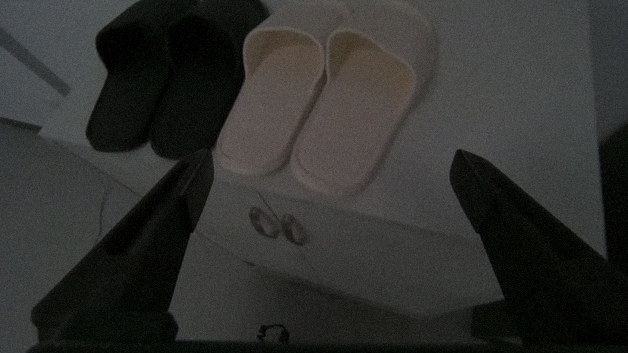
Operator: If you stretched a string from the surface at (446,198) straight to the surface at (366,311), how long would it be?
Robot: 68.2 cm
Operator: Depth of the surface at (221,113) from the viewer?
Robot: 39.4 cm
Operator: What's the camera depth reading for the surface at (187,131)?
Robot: 39.1 cm
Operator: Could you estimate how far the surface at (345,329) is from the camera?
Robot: 87.3 cm
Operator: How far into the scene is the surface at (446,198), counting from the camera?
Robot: 29.0 cm
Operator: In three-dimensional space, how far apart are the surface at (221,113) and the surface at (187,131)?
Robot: 4.7 cm
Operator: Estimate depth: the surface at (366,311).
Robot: 87.5 cm
